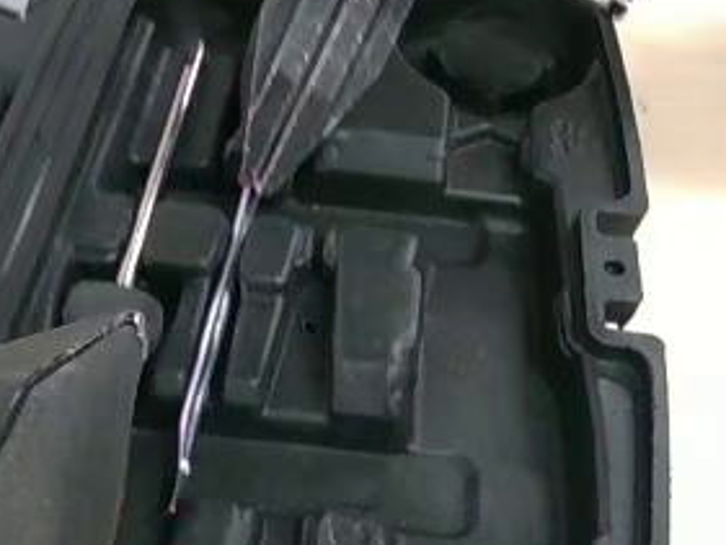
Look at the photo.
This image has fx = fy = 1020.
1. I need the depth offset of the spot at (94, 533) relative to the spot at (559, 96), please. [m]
-0.196 m.
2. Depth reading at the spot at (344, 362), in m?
0.221 m.
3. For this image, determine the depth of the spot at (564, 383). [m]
0.231 m.
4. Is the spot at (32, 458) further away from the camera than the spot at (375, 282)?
No.
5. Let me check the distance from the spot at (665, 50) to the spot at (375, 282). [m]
0.147 m.
